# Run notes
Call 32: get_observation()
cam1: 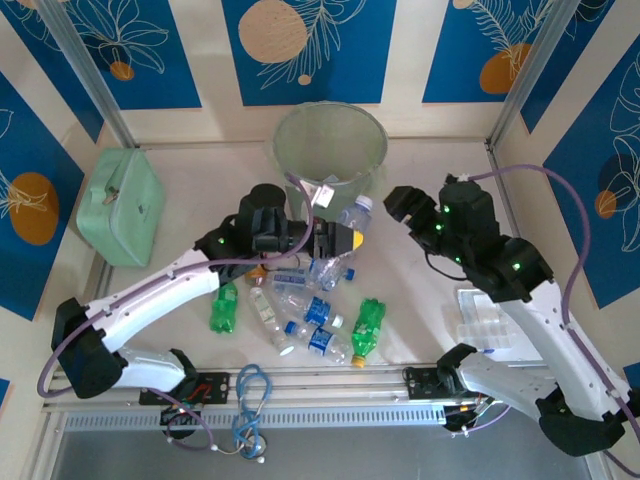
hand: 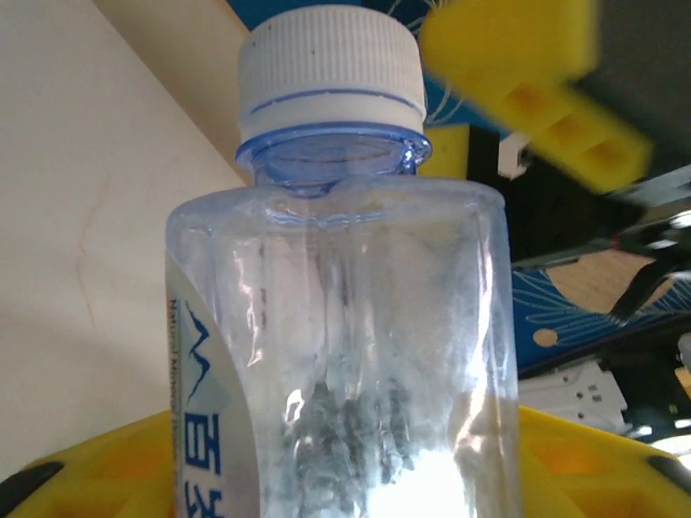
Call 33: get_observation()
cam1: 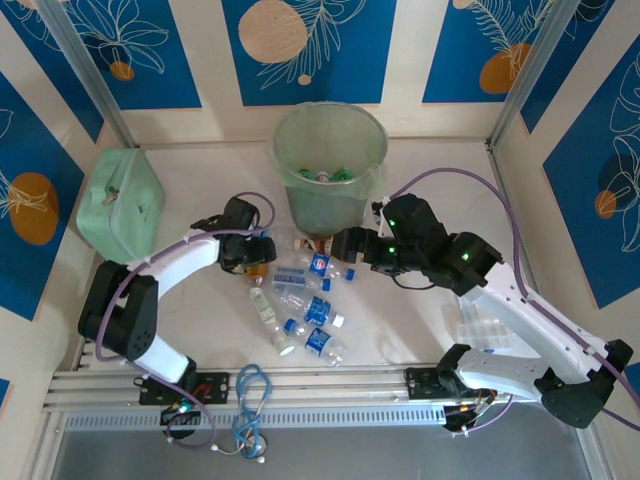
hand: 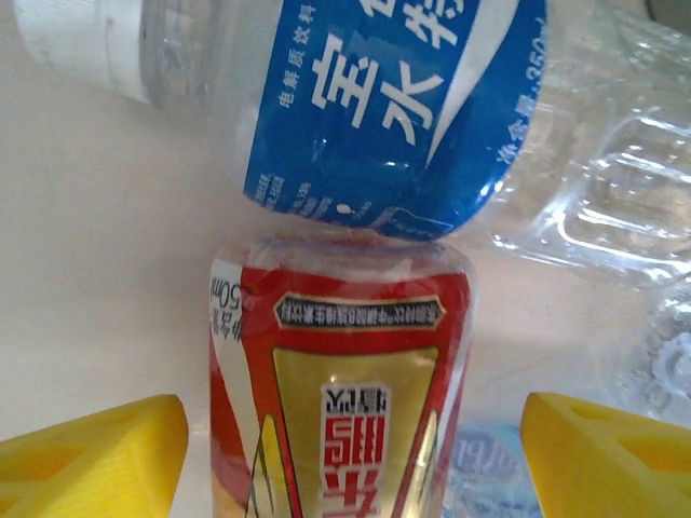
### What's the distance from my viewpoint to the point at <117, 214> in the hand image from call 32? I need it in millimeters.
Around 440 mm.

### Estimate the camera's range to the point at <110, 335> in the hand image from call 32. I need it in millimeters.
Close to 377 mm.

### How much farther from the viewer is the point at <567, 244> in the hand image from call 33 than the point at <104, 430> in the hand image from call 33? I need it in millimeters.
By about 75 mm.

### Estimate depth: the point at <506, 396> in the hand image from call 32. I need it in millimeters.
Close to 63 mm.

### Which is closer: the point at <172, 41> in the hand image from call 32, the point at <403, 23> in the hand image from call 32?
The point at <403, 23> in the hand image from call 32 sits closer.

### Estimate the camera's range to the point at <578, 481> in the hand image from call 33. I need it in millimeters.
I'd say 72 mm.

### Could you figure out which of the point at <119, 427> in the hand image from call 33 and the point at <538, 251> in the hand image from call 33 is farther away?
I think the point at <538, 251> in the hand image from call 33.

